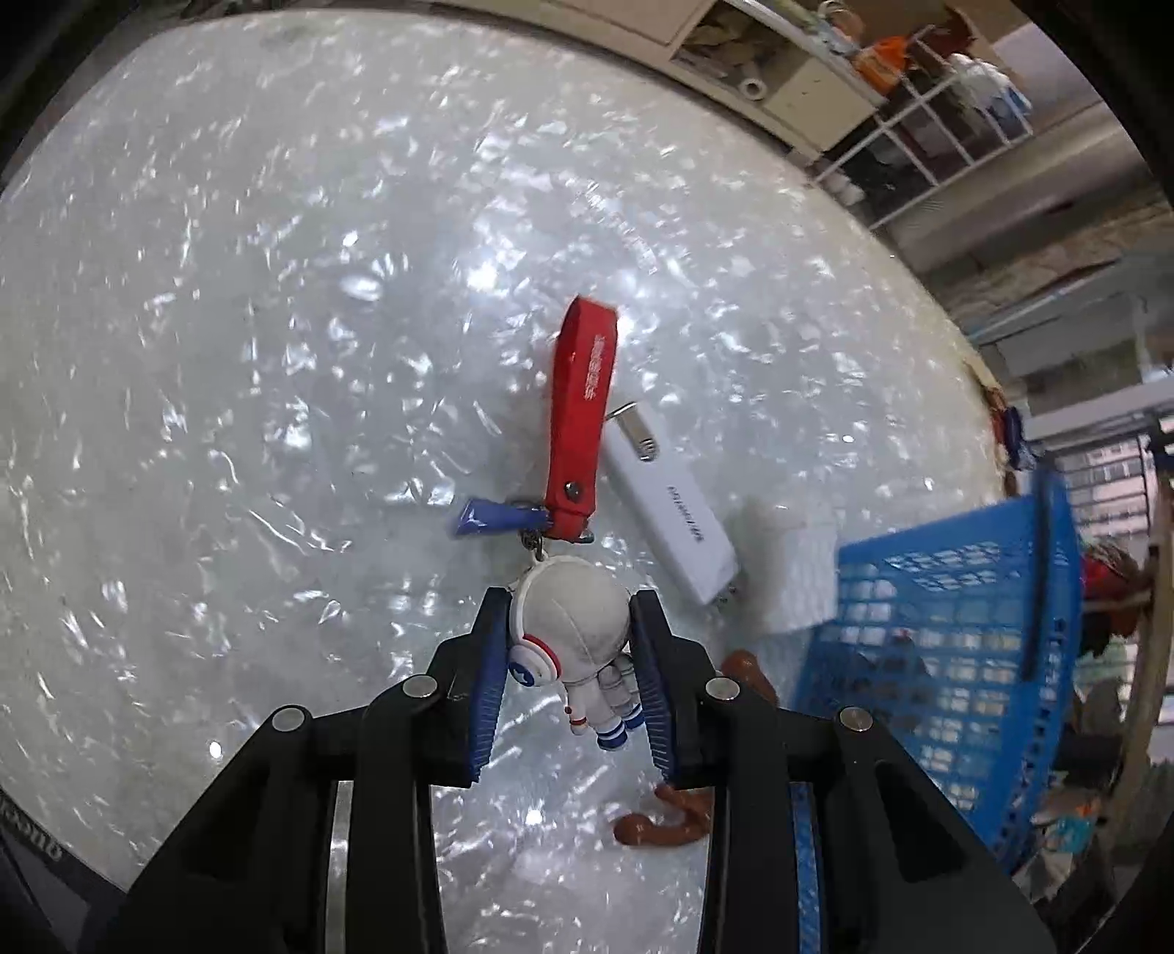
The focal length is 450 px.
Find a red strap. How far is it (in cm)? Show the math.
Position in the image: (585, 352)
Endpoints: (560, 539), (592, 301)
Span in pixels = √((592 - 560)² + (539 - 301)²) = 240 px
Actual span ≈ 8.5 cm
Distance = focal length × actual span / span in pixels = 450 × 8.5 / 240 = 15.9 cm
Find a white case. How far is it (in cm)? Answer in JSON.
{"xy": [687, 538], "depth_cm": 18.6}
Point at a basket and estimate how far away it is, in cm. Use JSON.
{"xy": [952, 637], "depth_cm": 13.1}
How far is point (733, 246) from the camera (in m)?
0.25
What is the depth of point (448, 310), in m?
0.18
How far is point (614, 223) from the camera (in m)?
0.22
